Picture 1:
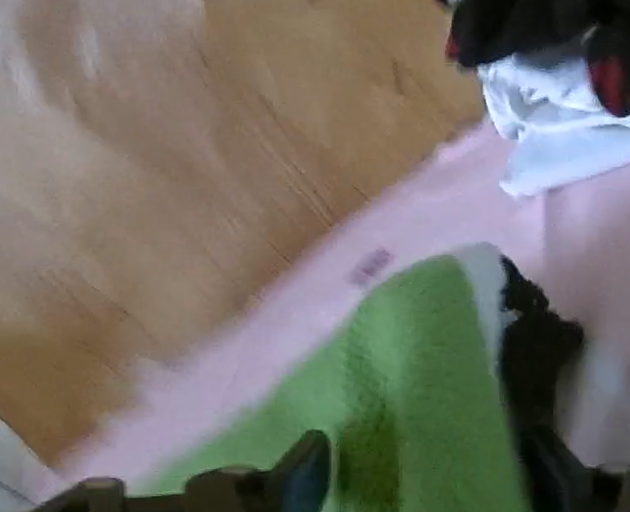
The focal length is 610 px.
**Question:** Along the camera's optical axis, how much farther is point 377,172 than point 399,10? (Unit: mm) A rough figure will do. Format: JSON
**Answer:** {"answer_mm": 73}

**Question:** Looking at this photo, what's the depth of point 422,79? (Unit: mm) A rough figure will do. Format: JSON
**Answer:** {"answer_mm": 406}

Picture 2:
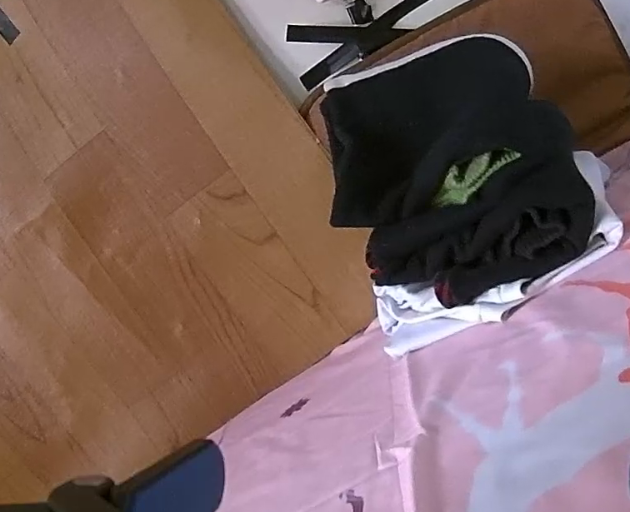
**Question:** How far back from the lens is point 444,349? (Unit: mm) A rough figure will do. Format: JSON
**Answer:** {"answer_mm": 449}

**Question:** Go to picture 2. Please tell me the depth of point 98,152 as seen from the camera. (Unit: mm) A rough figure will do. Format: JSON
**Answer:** {"answer_mm": 632}

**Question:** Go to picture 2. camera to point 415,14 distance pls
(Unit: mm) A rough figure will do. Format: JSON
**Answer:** {"answer_mm": 615}

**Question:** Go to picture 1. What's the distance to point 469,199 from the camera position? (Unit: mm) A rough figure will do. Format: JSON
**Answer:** {"answer_mm": 304}

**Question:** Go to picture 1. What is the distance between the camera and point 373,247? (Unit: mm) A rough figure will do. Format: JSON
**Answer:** {"answer_mm": 373}

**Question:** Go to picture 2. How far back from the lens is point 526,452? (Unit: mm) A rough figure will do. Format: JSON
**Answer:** {"answer_mm": 283}

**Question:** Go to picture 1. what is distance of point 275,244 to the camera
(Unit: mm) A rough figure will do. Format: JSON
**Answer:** {"answer_mm": 511}

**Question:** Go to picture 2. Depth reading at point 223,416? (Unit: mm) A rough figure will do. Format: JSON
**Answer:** {"answer_mm": 681}

